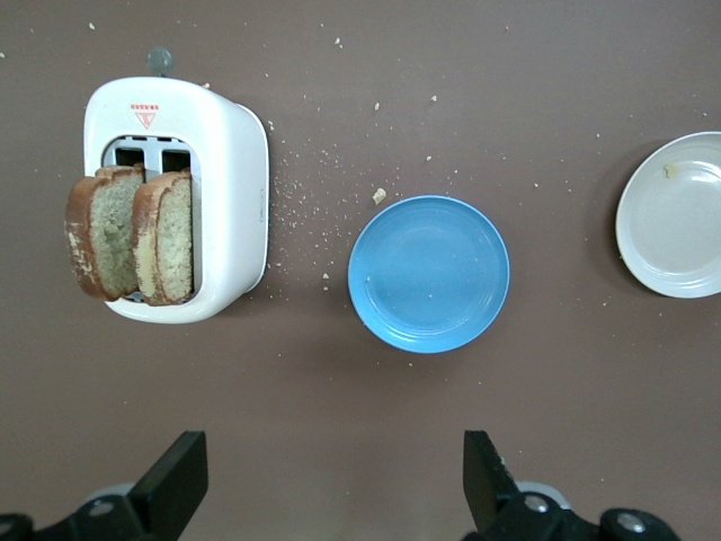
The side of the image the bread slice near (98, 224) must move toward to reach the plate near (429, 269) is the right.
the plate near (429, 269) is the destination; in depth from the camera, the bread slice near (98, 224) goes farther
